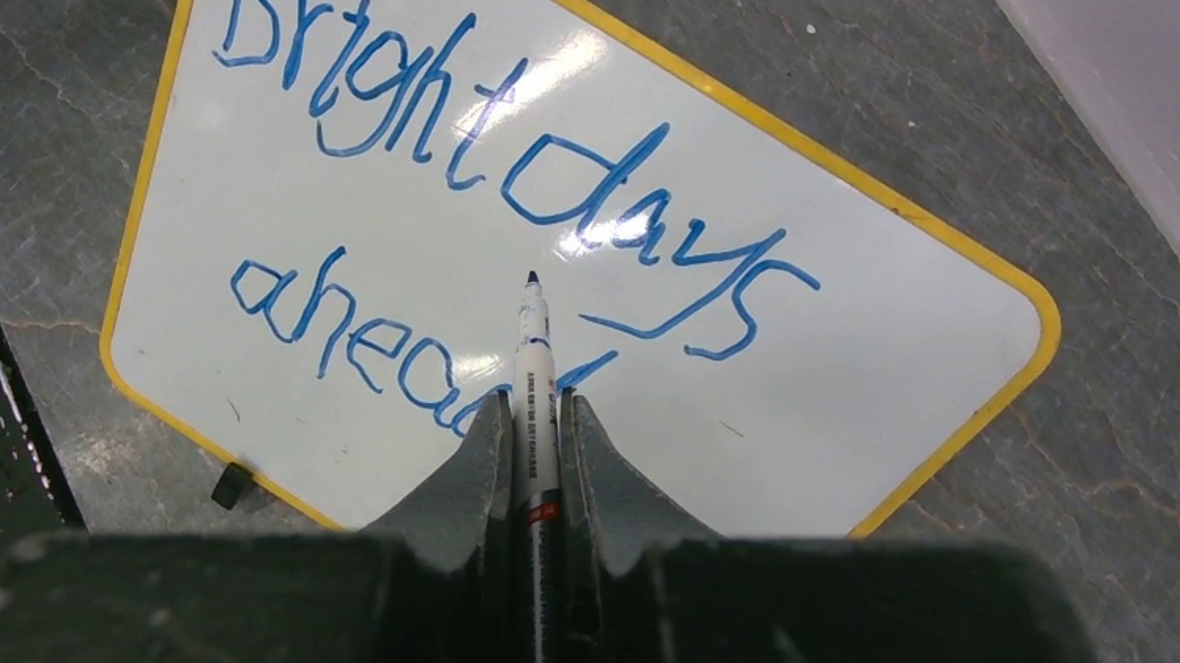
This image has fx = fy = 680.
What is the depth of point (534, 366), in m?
0.156
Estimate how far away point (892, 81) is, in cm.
48.2
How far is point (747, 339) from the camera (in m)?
0.260
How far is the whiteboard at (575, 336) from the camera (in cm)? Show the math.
Physical size ≈ 34.7 cm
Edge pixels: (161, 81), (877, 522)
Apparent size = sqrt((877 - 161)^2 + (522 - 81)^2) = 841 px
Distance = focal length * physical size / apparent size = 680 * 34.7 / 841 = 28.1 cm
